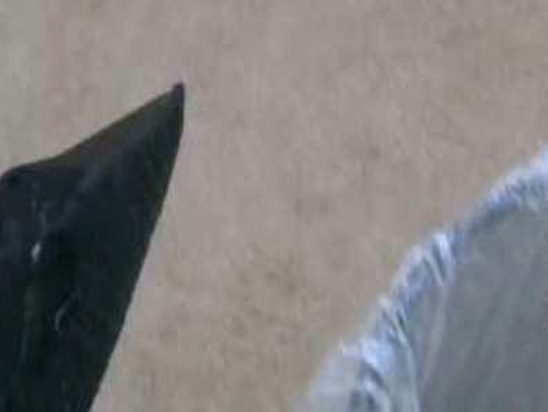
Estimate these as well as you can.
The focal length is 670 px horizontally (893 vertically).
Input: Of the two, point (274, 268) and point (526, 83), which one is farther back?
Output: point (526, 83)
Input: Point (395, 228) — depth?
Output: 565mm
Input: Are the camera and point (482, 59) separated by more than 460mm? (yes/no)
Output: yes
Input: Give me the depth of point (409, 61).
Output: 652mm
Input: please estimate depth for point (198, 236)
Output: 558mm
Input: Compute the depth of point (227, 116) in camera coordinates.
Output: 625mm
